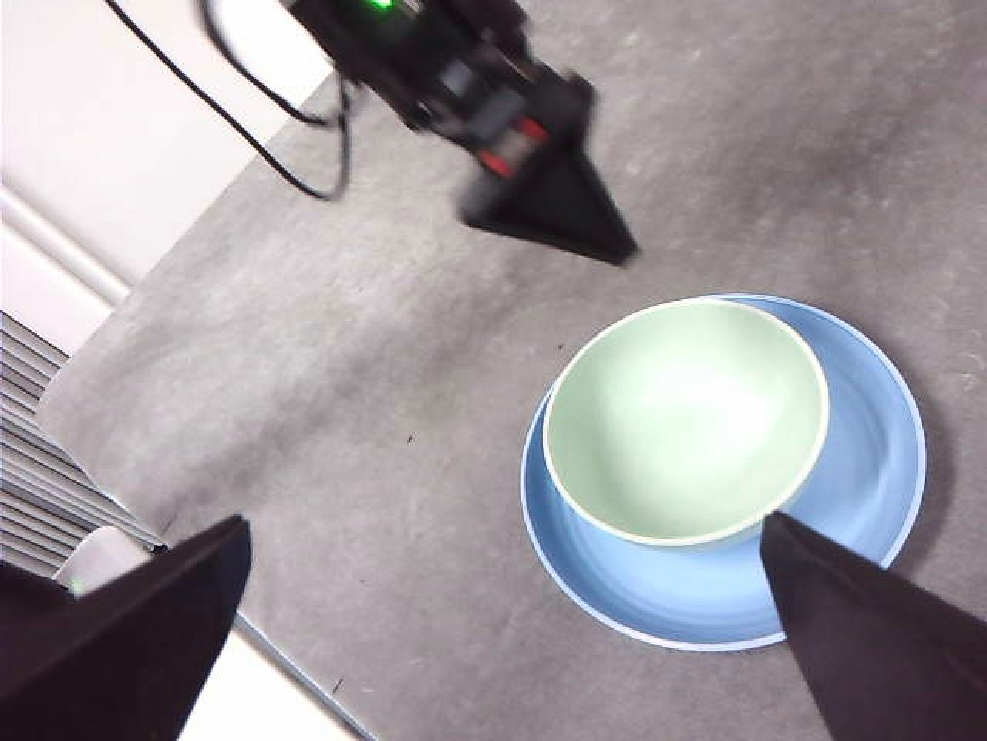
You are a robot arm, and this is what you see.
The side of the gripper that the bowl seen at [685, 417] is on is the right.
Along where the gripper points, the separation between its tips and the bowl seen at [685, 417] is 10.0 inches.
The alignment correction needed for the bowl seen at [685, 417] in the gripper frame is 4.0 inches right and 3.8 inches down.
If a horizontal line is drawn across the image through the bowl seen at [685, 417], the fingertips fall below it.
